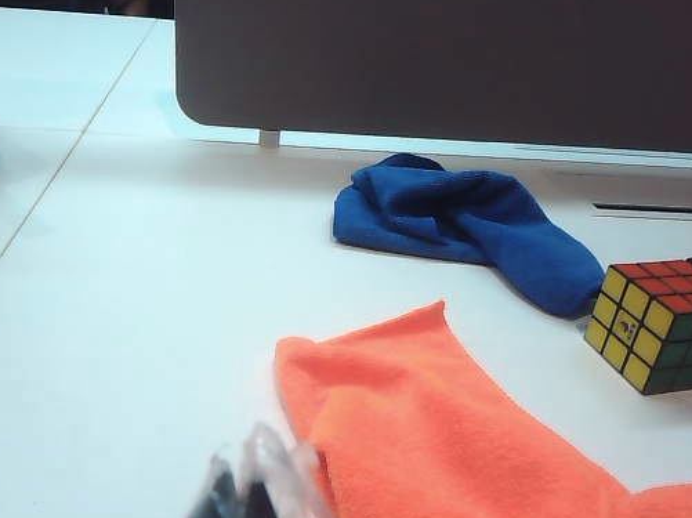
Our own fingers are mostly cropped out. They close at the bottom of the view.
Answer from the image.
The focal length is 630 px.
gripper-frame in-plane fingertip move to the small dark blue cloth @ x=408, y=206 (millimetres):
right 94, then down 138
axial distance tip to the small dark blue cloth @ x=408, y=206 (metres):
0.400
